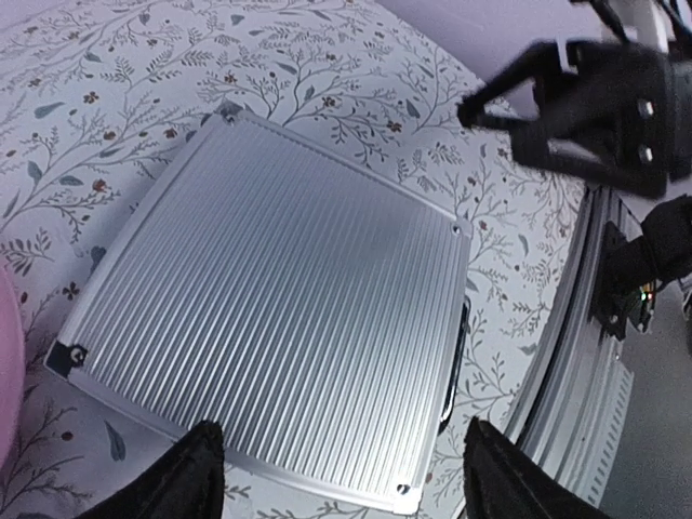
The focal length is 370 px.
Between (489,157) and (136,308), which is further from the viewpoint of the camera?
(489,157)

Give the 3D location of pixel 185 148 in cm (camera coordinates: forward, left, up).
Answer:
(20.8, 9.7, 6.6)

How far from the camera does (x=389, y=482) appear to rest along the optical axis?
16.2cm

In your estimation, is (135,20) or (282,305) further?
(135,20)

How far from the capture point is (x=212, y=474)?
0.272 ft

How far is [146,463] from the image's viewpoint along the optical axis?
176 millimetres

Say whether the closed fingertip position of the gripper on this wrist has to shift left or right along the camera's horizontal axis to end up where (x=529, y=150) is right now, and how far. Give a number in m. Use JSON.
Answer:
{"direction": "right", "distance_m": 0.076}

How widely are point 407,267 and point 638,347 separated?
16.00 inches

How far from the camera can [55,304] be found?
0.637ft

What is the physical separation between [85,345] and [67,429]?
0.083 meters

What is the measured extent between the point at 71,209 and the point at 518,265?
409 millimetres

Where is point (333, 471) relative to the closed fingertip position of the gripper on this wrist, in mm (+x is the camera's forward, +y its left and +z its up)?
(63, 5, -53)

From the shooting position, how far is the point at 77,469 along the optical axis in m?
0.157

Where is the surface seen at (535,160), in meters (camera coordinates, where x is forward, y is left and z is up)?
(0.136, -0.080, 0.039)

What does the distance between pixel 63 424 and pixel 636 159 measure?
1.110 feet

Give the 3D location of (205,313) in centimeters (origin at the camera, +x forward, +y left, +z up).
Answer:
(17.1, 6.7, -2.9)

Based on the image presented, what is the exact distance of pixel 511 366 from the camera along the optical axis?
0.296 metres

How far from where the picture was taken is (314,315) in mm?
191

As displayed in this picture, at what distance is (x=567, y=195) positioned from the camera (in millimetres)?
457

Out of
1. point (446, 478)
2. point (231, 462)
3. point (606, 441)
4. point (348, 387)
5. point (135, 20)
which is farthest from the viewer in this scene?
point (135, 20)

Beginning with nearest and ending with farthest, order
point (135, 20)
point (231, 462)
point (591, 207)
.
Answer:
1. point (231, 462)
2. point (135, 20)
3. point (591, 207)

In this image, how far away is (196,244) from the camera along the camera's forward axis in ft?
0.606

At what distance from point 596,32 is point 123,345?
0.670 m

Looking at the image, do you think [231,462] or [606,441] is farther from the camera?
[606,441]

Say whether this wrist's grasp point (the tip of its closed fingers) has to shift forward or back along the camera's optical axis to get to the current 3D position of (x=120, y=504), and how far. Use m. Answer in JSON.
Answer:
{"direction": "back", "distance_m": 0.043}

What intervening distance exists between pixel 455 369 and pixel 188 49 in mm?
399

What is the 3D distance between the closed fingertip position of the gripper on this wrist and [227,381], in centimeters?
8.6
